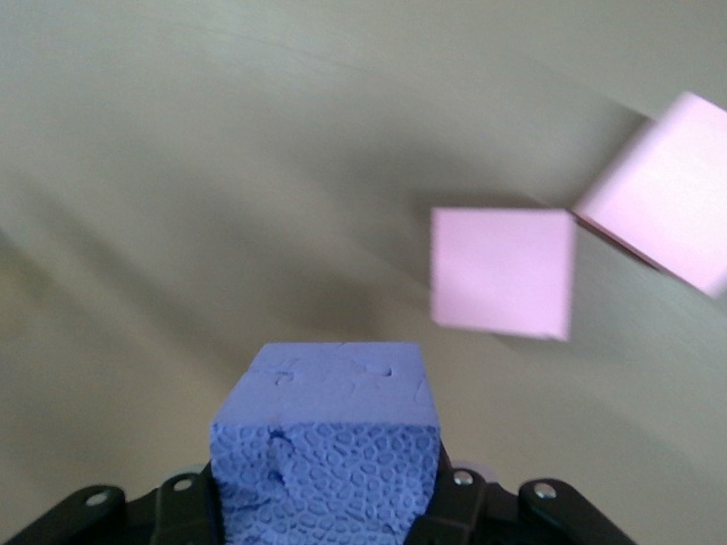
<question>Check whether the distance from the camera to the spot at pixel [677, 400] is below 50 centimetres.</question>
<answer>Yes.</answer>
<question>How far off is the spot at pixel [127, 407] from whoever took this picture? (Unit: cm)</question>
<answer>Approx. 39.1 centimetres.</answer>
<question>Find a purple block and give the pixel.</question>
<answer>[328, 443]</answer>
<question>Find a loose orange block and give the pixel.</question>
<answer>No loose orange block visible.</answer>
